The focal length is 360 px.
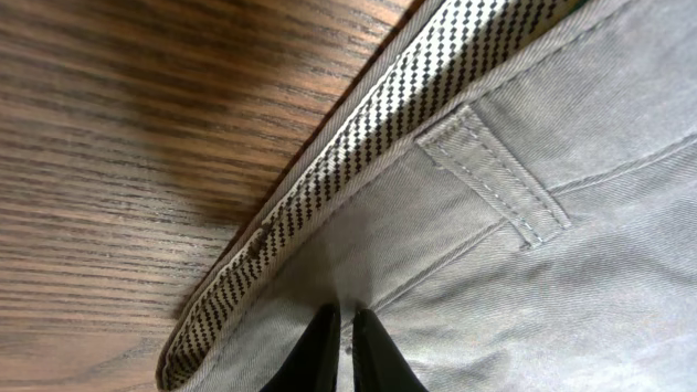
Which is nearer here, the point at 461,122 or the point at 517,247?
the point at 461,122

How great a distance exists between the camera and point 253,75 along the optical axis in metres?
0.064

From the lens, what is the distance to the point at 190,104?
6.5 centimetres

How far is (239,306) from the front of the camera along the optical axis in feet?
0.290

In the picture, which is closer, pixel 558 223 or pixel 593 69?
pixel 593 69

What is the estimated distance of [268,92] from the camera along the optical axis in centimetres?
6.6

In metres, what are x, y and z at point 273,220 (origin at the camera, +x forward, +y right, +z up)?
(0.079, -0.016, -0.005)

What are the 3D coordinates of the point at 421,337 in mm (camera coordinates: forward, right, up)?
(103, 21, -41)

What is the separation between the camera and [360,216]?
79 mm

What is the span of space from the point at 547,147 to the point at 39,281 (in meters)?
0.117

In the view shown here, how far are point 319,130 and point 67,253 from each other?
6.3cm

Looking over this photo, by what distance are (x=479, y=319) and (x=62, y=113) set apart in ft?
0.356

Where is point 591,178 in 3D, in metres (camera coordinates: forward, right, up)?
(0.081, 0.056, 0.004)

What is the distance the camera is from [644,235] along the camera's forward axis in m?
0.096

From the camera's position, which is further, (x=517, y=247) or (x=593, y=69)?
(x=517, y=247)

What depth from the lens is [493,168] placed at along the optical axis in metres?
0.075

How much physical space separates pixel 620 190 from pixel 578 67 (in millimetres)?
37

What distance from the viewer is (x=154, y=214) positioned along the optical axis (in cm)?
7.7

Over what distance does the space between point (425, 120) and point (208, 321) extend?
0.235ft

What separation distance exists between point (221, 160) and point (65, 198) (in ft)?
0.105

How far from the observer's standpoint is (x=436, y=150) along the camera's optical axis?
7.2 cm
